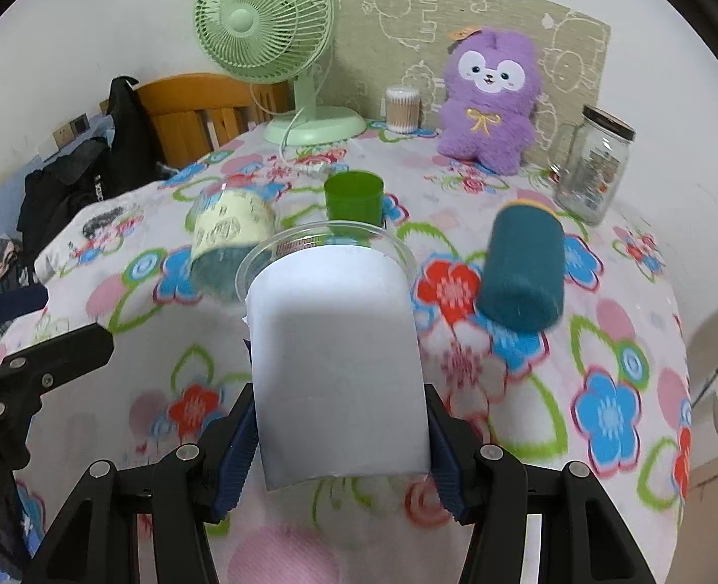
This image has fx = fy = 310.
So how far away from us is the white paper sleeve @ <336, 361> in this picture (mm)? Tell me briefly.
85 millimeters from the camera.
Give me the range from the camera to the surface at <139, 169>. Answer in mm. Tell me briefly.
731 millimeters or so.
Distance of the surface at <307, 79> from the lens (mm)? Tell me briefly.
Around 414 millimeters.
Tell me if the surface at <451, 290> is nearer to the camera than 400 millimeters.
Yes
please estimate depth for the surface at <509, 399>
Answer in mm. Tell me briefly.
About 178 millimeters from the camera.
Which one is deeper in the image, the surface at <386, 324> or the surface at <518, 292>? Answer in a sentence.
The surface at <518, 292> sits farther back.
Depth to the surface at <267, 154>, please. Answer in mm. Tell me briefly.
Depth: 420 millimeters.
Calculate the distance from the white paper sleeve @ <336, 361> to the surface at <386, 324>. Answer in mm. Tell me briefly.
Just about 19 millimeters.
